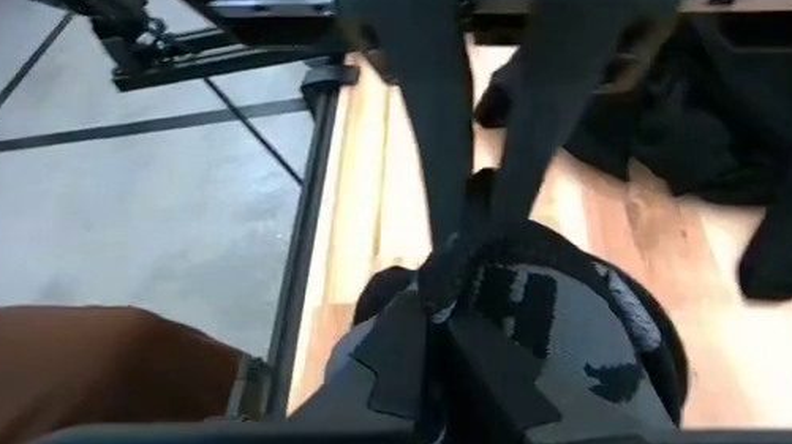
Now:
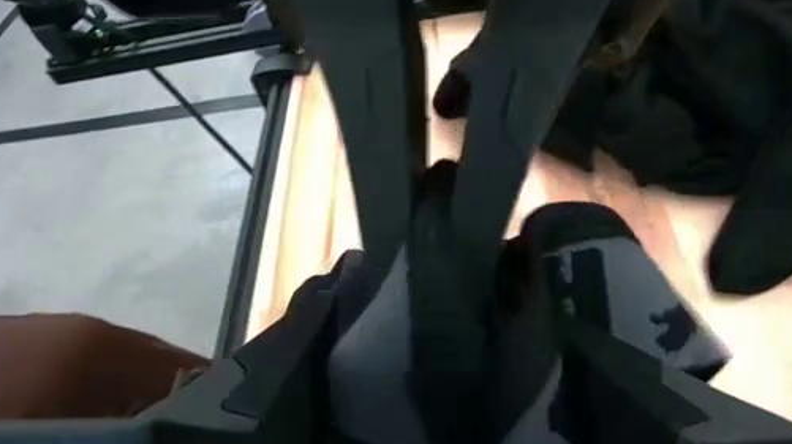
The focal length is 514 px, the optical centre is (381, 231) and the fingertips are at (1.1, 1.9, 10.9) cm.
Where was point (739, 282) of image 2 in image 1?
[770, 288]
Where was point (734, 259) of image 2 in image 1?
[764, 267]
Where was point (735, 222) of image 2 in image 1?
[766, 231]
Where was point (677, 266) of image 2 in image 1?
[709, 272]
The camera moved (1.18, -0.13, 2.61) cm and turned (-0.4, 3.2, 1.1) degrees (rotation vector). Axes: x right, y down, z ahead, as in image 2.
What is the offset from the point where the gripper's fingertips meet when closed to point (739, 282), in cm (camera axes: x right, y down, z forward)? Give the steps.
In image 1: (770, 288)
Lens distortion: small, but the point shifts too little to triangulate reliably
Depth ≈ 28.4 cm
Right of the camera ≈ 20.0 cm
Down from the camera ≈ 2.8 cm
Offset = (right, down, depth) − fingertips = (20.0, 2.8, 28.4) − (1.1, 1.9, 10.9) = (18.9, 0.9, 17.5) cm
If I closed now, would that point be between the fingertips? no
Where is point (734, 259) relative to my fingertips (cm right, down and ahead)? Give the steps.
In image 1: (764, 267)
Lens distortion: small, but the point shifts too little to triangulate reliably
Depth ≈ 28.6 cm
Right of the camera ≈ 19.9 cm
Down from the camera ≈ 1.6 cm
Offset = (right, down, depth) − fingertips = (19.9, 1.6, 28.6) − (1.1, 1.9, 10.9) = (18.8, -0.3, 17.7) cm
If I closed now, would that point be between the fingertips? no
